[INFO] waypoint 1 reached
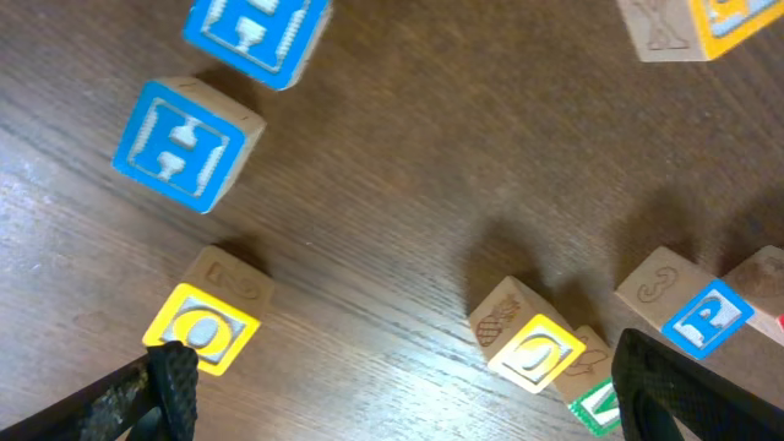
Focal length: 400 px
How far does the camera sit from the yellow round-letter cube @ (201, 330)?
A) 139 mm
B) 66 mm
A

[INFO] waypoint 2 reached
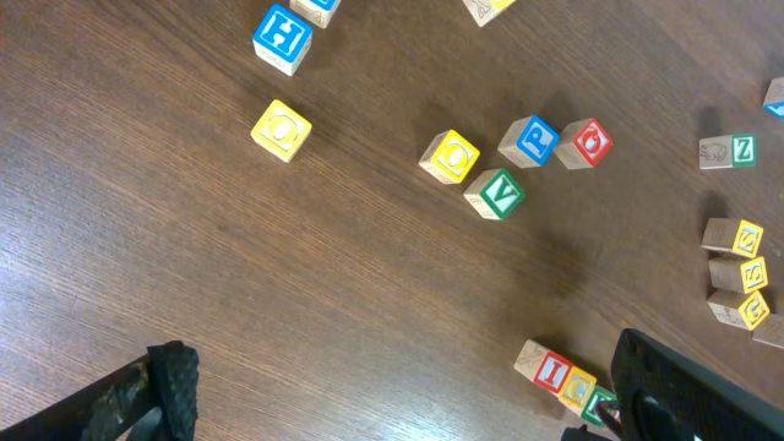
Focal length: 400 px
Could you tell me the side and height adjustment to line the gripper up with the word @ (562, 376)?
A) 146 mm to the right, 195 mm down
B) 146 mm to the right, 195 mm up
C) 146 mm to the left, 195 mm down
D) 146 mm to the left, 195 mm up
A

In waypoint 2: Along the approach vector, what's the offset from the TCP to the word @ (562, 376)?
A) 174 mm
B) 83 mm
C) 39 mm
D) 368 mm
A

